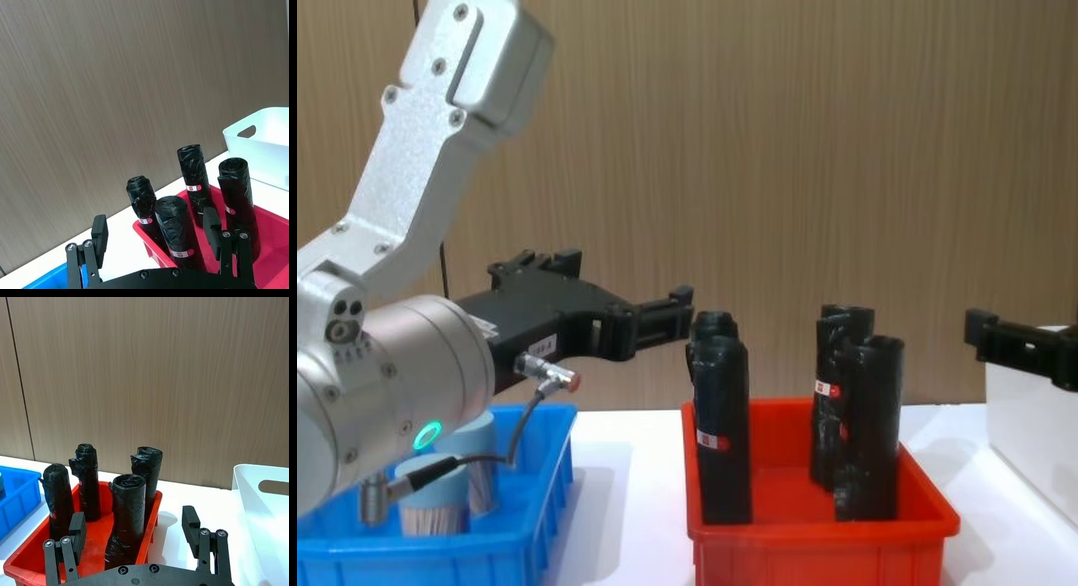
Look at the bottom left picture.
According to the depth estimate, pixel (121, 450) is 658 millimeters from the camera.
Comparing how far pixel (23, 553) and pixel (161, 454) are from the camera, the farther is pixel (161, 454).
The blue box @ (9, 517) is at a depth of 446 millimeters.
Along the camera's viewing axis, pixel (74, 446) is 692 millimeters out.
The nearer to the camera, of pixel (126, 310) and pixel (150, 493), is pixel (150, 493).
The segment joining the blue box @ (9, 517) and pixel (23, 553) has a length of 155 millimeters.
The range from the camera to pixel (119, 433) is 641 millimeters.
